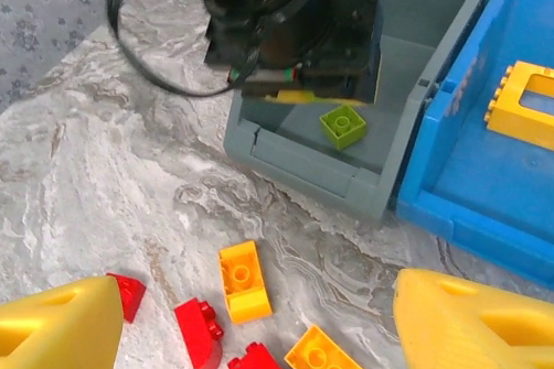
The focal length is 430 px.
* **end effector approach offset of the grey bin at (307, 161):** 23.6 cm
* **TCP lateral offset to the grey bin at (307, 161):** right: 4.5 cm
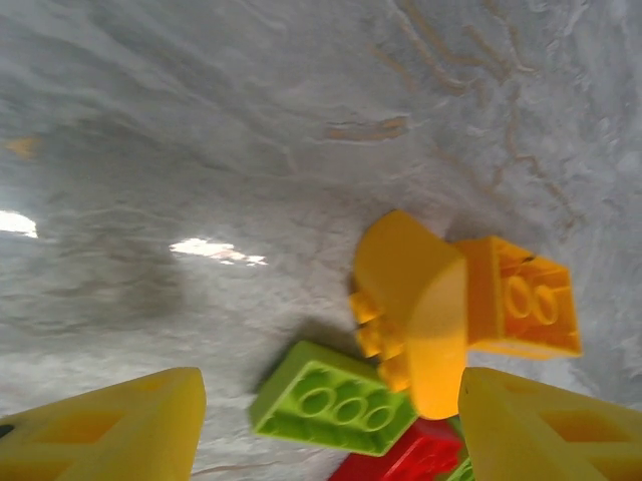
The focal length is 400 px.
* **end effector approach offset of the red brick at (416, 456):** 3.6 cm
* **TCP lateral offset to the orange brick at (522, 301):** right: 6.0 cm
